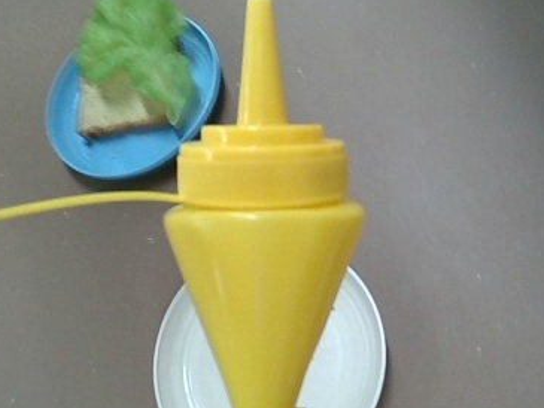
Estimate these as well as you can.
Of the point at (304, 347) and the point at (468, 93), the camera is farther from the point at (468, 93).
Given the point at (9, 103) and the point at (425, 55), the farther one from the lens is the point at (9, 103).
The point at (139, 246) is more remote from the camera than the point at (330, 279) by 442 millimeters.
The segment joining the point at (139, 246) and the point at (468, 93) has a length of 337 millimeters.
Measured from the camera, the point at (218, 195) is 116 millimeters away.
